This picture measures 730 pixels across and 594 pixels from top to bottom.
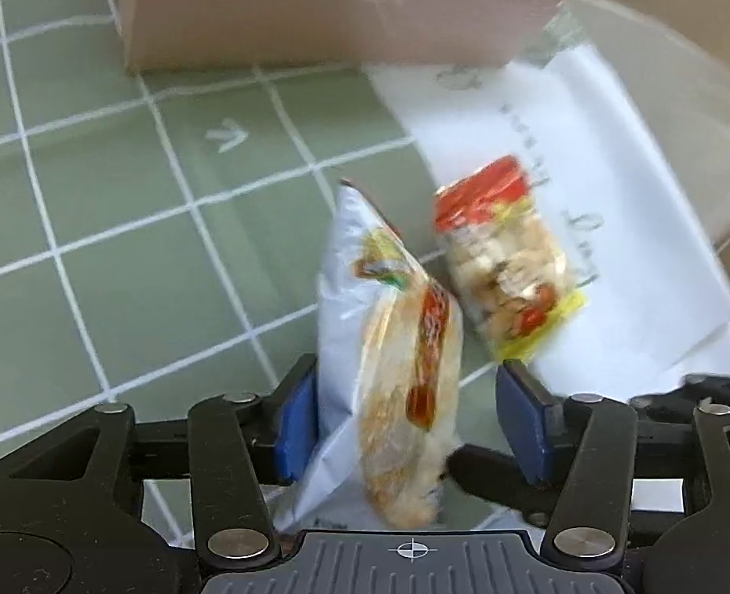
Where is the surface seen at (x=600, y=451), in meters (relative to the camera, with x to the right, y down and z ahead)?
(0.035, 0.024, 0.081)

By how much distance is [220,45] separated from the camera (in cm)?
20.6

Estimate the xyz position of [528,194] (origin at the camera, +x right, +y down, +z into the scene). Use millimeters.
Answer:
(67, -41, 232)

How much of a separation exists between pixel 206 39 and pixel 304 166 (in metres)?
0.062

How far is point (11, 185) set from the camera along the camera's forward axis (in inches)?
6.70

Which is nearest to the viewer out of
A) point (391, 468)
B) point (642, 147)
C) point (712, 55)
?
point (391, 468)

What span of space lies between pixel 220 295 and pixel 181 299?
0.013 m

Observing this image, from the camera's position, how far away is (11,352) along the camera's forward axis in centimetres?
15.5

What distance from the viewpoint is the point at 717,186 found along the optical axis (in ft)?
1.237

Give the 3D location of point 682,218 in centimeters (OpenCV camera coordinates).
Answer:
(17.9, -4.1, 29.5)

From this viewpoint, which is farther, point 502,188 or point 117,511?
point 502,188

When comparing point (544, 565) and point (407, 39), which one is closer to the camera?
point (544, 565)

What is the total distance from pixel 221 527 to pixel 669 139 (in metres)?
0.401

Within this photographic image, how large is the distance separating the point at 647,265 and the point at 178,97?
9.32 inches

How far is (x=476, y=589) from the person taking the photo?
0.185 feet

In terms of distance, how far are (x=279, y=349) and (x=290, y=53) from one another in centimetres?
12.1

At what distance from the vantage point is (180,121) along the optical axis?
0.204 meters

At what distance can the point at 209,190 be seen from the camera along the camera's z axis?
0.200 meters

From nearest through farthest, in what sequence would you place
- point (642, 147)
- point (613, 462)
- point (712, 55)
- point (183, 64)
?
point (613, 462) → point (183, 64) → point (642, 147) → point (712, 55)

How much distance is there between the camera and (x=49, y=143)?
7.10 inches

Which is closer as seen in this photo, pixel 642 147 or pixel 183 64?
pixel 183 64

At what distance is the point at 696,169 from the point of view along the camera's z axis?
37.2 cm

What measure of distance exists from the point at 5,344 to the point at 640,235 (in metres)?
0.289
